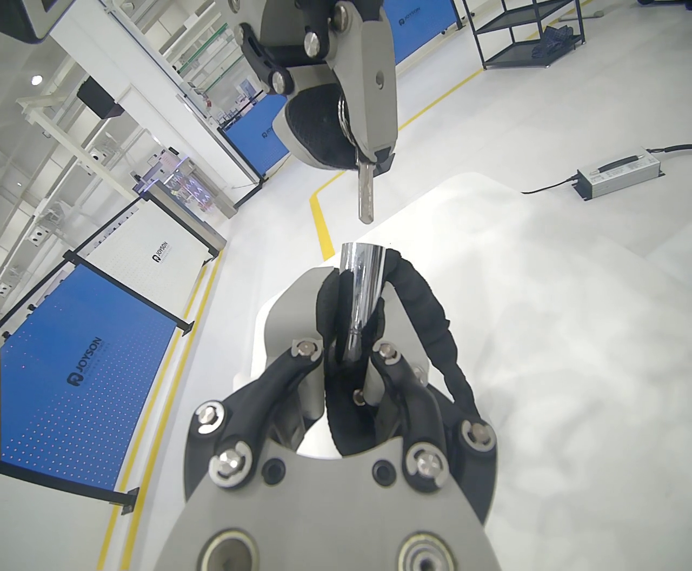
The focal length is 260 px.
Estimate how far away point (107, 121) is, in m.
4.231
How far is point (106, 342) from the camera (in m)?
1.908
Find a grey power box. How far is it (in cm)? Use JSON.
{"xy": [599, 179], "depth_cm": 94.6}
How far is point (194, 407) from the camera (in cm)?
173.1
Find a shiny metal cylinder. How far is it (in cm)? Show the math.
Location: (364, 260)
Opposite edges: (355, 361), (363, 243)
Apparent span = sqrt((363 - 355)**2 + (361 - 243)**2) = 118 px
Physical span ~ 4.8 cm
Distance from the camera = focal length * physical span / apparent span = 260 * 4.8 / 118 = 10.6 cm
